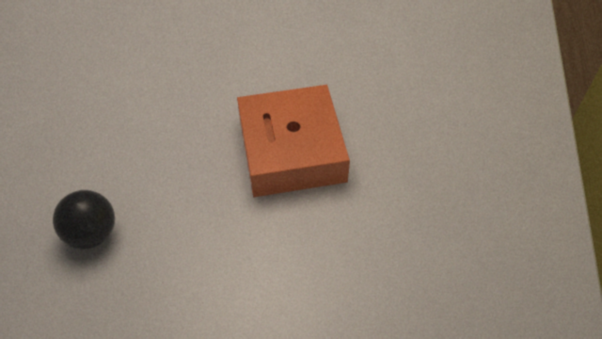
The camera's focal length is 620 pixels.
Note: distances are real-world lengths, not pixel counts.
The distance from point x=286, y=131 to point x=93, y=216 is 15 centimetres.
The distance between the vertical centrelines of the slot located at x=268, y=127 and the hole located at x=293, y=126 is 2 centimetres.
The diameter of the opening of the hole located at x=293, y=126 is 1 centimetre.
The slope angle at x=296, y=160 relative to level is 0°.
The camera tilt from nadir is 36°.
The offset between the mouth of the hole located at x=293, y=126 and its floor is 1 centimetre.
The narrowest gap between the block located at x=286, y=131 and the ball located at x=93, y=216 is 10 centimetres.
